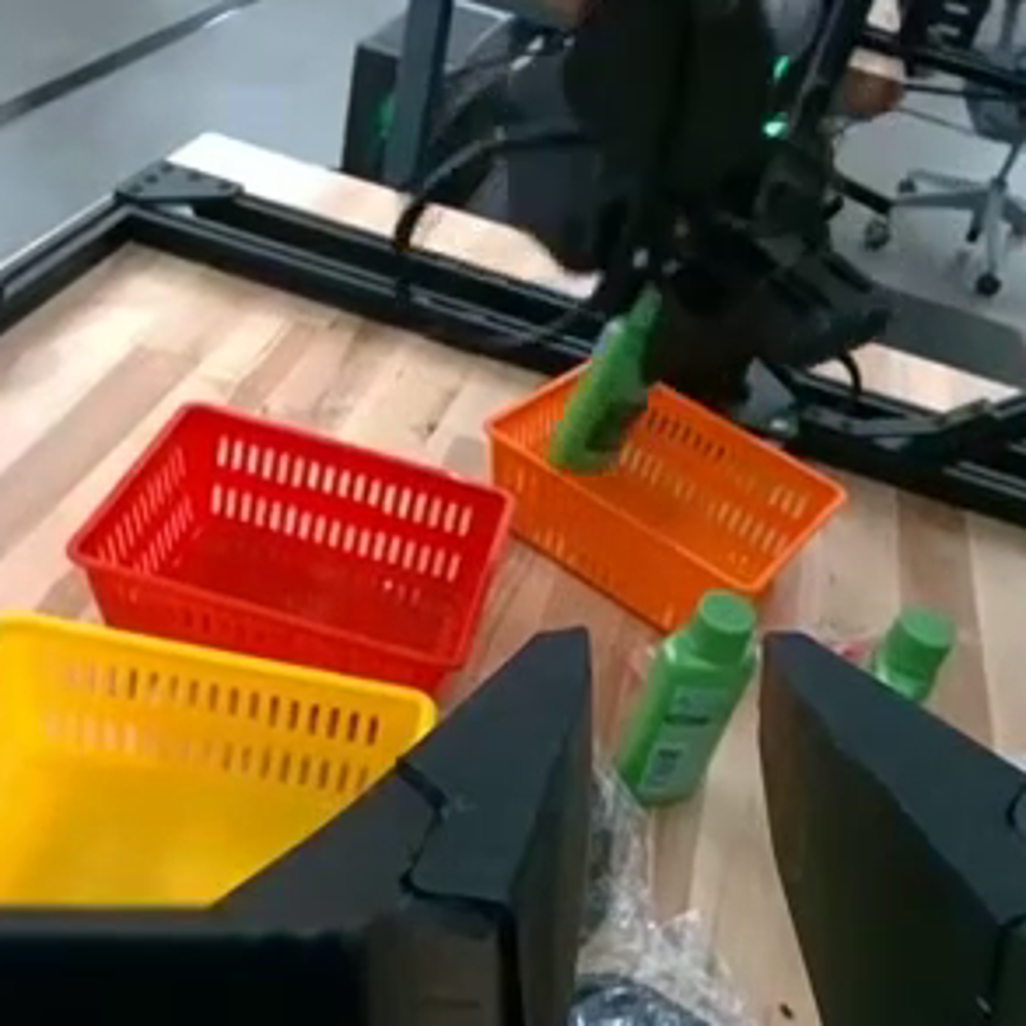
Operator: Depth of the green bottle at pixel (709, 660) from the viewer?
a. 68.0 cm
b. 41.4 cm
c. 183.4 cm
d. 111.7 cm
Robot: b.
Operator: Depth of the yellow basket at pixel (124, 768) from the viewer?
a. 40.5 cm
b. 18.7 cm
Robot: a.
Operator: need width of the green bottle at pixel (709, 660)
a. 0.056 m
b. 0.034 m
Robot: b.
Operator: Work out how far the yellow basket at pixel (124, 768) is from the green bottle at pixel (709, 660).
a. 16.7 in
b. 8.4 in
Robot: b.
